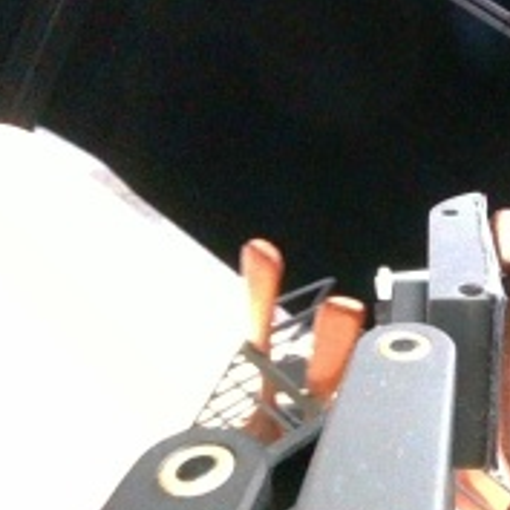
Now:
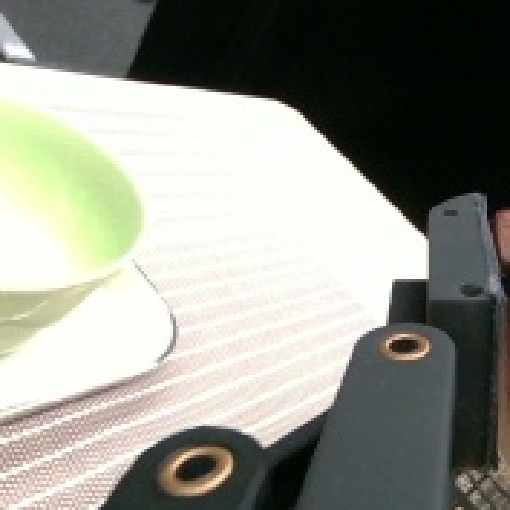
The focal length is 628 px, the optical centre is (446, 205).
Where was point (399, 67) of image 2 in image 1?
[200, 81]
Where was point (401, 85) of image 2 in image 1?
[206, 98]
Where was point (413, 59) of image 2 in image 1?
[214, 70]
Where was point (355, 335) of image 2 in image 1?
[67, 369]
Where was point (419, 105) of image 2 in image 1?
[227, 118]
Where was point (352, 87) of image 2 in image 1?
[154, 106]
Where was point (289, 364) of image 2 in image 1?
out of view
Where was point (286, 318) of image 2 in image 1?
out of view
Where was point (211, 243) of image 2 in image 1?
out of view
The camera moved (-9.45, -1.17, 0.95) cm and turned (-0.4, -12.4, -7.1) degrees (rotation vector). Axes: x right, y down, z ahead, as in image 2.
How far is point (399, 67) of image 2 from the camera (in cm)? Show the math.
In image 1: (200, 81)
Lens distortion: small
With the camera's turn undone = (200, 81) rotated by (0.4, 12.4, 7.1) degrees = (362, 64)
Parallax in x = 362 - 399 = -37 px
Pixels from centre = 362 - 446 = -84 px
Depth = (focal length × move right - pixels from centre × move ahead) / parallax = (628 × (-9.45) - (-84) × 0.95) / (-37) = (-5934.6 - (-79.8)) / (-37) = -5854.8 / (-37) = 158.2 cm
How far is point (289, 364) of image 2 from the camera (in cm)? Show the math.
In image 1: out of view, so can't triangulate
Depth ≈ 35.0 cm
